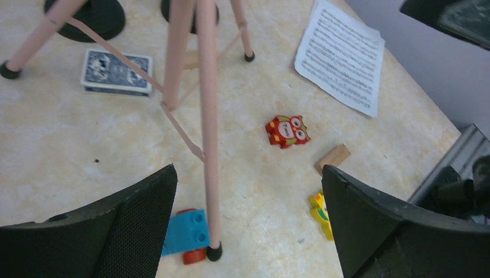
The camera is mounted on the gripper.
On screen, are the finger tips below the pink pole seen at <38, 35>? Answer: yes
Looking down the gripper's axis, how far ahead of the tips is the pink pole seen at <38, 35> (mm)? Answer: 160mm
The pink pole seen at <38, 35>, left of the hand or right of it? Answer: left
